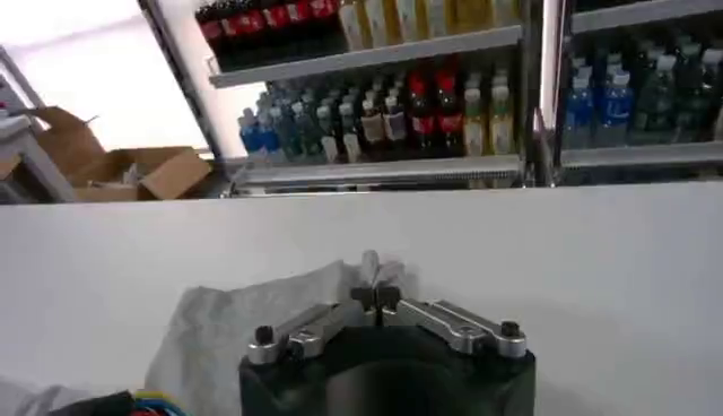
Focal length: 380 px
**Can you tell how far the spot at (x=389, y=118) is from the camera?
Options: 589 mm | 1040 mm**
1040 mm

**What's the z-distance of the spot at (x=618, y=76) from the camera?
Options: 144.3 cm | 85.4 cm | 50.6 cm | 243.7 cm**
85.4 cm

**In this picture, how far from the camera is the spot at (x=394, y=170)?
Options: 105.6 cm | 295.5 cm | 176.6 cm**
105.6 cm

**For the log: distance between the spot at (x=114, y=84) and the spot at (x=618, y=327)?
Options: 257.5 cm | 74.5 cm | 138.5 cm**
257.5 cm

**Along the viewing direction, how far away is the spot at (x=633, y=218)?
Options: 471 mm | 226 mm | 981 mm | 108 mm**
226 mm

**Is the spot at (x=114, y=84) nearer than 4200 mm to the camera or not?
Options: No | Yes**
Yes

